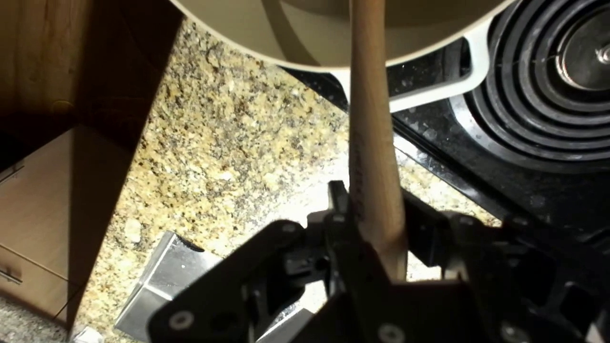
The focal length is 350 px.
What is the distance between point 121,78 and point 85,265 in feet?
2.457

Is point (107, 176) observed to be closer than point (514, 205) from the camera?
No

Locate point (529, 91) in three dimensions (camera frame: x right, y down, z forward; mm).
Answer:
(182, -66, 286)

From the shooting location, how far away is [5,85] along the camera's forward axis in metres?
1.580

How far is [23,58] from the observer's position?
1.479m

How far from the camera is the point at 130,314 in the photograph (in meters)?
0.962

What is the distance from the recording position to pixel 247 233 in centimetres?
56.4

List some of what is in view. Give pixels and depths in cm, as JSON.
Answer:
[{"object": "wooden spoon", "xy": [369, 105], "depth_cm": 14.9}]

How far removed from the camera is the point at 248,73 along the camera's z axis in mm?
402

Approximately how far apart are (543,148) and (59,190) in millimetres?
1505

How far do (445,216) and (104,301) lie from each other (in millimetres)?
907

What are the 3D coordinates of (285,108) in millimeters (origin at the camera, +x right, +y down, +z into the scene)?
(-26, -77, 418)

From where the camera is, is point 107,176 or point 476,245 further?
point 107,176

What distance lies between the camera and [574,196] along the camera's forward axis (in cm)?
34.2

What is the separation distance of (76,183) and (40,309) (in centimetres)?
49.0

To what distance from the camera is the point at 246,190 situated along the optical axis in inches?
20.06

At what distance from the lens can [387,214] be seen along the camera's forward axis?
0.457 ft

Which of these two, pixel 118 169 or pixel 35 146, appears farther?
pixel 35 146
